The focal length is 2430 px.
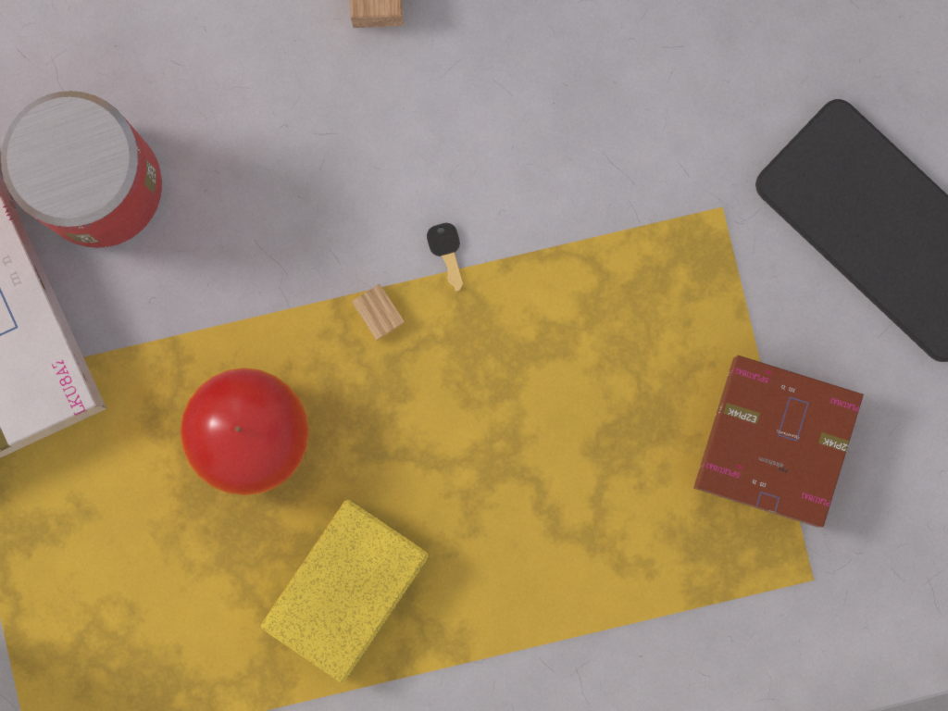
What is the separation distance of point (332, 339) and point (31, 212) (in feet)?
0.65

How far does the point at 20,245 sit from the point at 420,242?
0.23 m

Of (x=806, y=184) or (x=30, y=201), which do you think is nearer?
(x=30, y=201)

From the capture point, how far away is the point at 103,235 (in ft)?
4.47

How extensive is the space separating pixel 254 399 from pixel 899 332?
1.236 feet

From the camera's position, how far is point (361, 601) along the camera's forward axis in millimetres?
1371

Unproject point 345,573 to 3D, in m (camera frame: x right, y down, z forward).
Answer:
(-0.073, 0.123, 1.372)

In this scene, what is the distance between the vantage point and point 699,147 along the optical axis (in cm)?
141.7

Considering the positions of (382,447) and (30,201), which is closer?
(30,201)

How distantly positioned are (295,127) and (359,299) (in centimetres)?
11.0

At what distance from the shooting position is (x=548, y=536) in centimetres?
140.1

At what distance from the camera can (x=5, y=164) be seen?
4.289ft

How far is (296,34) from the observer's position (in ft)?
4.67

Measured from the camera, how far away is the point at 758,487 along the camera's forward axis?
4.510 feet

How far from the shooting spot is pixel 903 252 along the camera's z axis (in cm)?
140.4

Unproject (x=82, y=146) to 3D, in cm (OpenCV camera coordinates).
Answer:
(-21.1, -11.2, 130.6)
